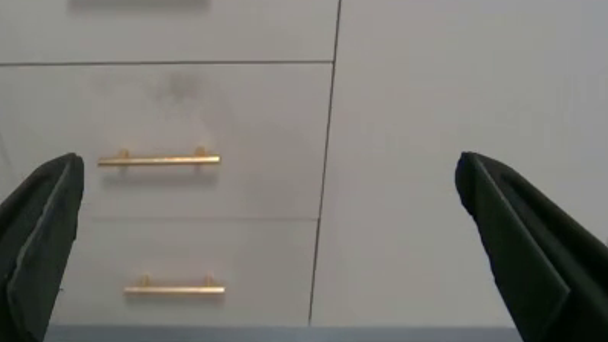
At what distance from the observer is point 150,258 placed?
0.74m

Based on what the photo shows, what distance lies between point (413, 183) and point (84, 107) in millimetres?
447

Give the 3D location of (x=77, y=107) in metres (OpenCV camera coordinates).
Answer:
(-0.277, -0.078, 0.577)

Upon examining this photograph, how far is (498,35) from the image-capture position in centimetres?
60.4

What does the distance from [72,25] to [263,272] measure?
1.505ft

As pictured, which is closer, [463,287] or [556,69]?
[556,69]

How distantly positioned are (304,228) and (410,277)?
0.695 feet

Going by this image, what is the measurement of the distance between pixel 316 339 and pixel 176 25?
62.0 cm

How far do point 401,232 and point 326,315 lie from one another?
217 millimetres

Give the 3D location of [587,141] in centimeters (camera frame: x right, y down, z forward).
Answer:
(36.9, -3.9, 70.9)

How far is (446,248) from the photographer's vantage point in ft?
2.62

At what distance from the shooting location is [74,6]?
0.51 metres

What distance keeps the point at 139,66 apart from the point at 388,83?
0.974 feet

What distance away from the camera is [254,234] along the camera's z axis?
73.4 cm

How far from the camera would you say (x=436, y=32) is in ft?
1.94

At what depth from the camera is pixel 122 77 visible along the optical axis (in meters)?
0.56

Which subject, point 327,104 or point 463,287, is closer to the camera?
point 327,104

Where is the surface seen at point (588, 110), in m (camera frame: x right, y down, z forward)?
(0.356, -0.076, 0.681)

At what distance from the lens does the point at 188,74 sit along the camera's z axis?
57.4 cm

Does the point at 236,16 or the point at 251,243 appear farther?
the point at 251,243

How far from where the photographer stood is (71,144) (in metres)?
0.60
